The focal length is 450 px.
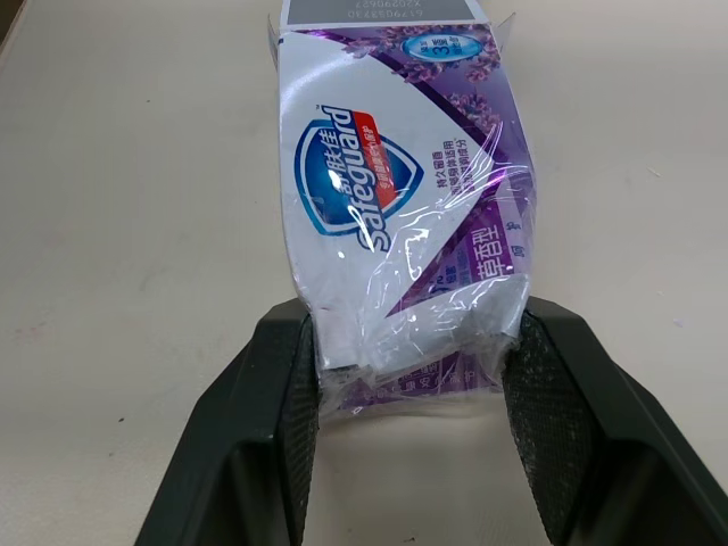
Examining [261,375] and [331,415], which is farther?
[331,415]

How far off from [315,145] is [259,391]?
0.192ft

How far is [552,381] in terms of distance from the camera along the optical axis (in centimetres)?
7.0

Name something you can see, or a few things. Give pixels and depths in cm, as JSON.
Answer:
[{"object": "soap pack", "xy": [391, 206], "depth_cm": 9.3}]

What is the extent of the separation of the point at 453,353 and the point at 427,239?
23mm

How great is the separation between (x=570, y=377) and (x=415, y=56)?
0.09m

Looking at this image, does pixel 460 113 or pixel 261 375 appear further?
pixel 460 113

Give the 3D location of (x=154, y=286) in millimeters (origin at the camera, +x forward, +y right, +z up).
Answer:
(115, -56, -4)

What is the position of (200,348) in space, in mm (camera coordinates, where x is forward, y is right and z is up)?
(107, -41, -19)

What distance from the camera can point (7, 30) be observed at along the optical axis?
0.16 meters

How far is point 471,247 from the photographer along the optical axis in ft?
0.29

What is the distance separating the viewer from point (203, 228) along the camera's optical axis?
0.12 meters

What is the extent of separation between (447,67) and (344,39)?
0.03 meters

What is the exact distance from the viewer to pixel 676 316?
11.2 cm

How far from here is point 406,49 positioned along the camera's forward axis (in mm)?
119

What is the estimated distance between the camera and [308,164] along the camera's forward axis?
0.10m

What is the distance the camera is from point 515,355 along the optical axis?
87 mm
